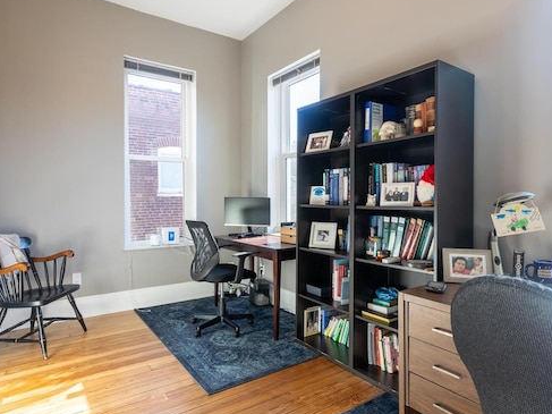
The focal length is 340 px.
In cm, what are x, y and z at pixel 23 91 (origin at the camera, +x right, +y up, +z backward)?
(-227, 104, -296)

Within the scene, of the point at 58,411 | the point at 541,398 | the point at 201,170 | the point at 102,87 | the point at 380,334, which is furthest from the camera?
the point at 201,170

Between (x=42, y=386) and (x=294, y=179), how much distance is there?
2.67 m

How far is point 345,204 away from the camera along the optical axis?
2.41 m

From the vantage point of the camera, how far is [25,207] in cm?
298

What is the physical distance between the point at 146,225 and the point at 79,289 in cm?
90

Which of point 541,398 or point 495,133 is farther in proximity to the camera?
point 495,133

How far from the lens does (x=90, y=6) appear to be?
3.26 meters

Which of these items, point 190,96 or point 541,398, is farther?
point 190,96

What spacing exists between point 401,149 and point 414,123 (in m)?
0.29

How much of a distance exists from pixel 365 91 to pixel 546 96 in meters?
0.93

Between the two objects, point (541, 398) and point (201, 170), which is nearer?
point (541, 398)

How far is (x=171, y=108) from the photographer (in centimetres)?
383

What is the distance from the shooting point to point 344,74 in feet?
9.27

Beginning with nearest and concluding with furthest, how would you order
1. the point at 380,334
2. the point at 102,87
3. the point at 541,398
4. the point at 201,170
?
the point at 541,398
the point at 380,334
the point at 102,87
the point at 201,170

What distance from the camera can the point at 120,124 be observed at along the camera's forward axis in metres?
3.44

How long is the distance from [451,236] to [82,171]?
322 centimetres

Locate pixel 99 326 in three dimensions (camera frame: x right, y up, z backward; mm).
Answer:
(-1620, -1087, -3038)

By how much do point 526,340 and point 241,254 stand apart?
7.48ft

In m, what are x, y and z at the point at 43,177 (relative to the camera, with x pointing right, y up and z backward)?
(-2.16, 0.27, -3.06)

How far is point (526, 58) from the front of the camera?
5.88 ft

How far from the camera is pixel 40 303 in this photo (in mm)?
2416

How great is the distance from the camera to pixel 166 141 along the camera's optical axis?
3.80 metres
